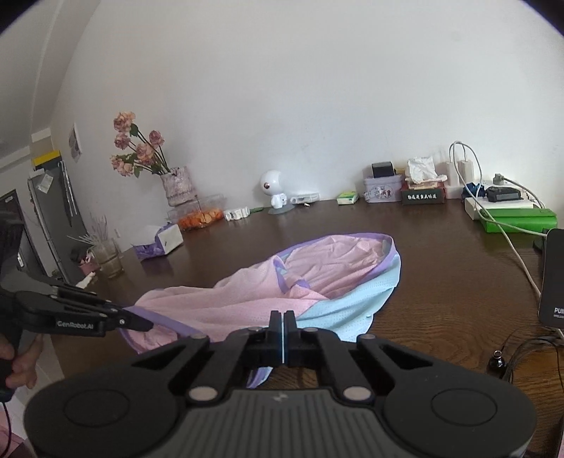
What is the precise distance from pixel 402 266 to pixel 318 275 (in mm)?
121

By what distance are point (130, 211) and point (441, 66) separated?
1.87 m

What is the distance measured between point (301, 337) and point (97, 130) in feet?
6.84

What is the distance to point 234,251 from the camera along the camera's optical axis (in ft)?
1.89

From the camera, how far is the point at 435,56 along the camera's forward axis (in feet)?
1.33

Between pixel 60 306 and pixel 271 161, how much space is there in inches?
30.55

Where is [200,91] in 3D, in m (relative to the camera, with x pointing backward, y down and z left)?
(-0.818, -0.629, 0.305)

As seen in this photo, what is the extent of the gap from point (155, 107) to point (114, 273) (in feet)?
2.64

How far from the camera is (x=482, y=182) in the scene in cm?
46.0

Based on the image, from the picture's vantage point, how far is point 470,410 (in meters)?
0.04

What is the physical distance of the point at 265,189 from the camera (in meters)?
0.76

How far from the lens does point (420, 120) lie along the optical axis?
52.3 centimetres

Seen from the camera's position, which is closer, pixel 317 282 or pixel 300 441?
pixel 300 441

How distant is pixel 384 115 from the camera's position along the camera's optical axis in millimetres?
568

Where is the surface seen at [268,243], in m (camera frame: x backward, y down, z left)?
(-0.561, -0.028, 0.025)

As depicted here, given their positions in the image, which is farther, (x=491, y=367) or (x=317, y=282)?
(x=317, y=282)

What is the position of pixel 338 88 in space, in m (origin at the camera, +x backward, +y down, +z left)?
(-0.591, -0.456, -0.157)

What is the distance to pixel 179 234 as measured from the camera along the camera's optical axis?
2.505 feet

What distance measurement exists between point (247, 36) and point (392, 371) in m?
0.94

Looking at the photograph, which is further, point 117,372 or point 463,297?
point 463,297

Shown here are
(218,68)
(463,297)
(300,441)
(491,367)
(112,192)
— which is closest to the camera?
(300,441)

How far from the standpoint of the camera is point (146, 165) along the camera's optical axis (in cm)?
91.3

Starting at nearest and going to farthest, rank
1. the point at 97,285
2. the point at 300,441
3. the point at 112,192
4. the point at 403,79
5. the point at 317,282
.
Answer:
the point at 300,441, the point at 317,282, the point at 403,79, the point at 97,285, the point at 112,192
